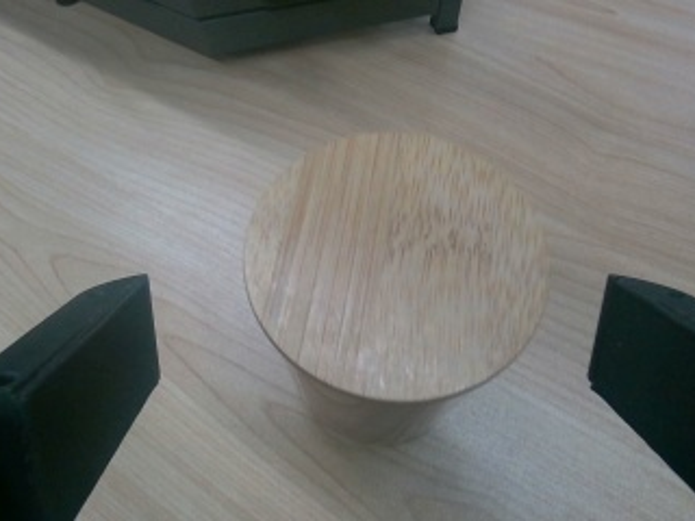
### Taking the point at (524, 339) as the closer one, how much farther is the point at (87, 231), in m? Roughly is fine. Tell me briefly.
The point at (87, 231) is farther by 0.10 meters.

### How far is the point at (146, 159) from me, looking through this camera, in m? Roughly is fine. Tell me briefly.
Somewhere near 0.22 meters.

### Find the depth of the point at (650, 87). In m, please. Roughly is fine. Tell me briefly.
That's 0.24 meters.

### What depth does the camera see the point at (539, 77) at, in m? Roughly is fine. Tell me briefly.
0.24 meters.

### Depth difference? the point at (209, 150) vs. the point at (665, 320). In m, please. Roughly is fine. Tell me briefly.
I'd say 0.14 meters.

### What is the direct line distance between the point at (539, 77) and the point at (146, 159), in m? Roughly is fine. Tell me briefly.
The distance is about 0.20 meters.

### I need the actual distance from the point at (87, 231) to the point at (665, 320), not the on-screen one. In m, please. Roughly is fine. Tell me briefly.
I'd say 0.21 meters.

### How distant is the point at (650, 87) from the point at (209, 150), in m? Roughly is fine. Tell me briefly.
Estimated: 0.22 meters.

